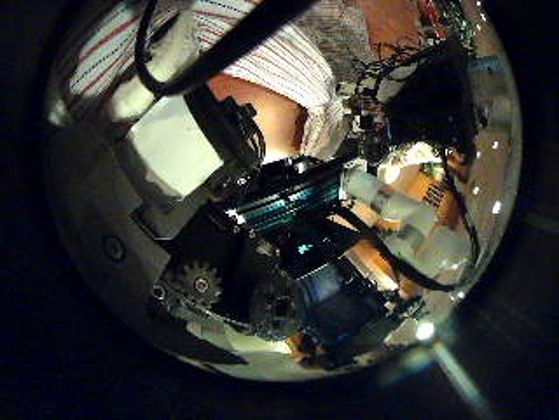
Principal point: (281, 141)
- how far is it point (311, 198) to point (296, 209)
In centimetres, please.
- Around 5.9 centimetres
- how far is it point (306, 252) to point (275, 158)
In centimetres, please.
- Around 35.5 centimetres
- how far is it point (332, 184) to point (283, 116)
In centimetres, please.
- Around 31.5 centimetres
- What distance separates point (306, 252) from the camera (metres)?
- Around 0.339 metres
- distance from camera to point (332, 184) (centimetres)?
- Around 41.0 centimetres
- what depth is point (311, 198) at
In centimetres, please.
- Around 39.3 centimetres
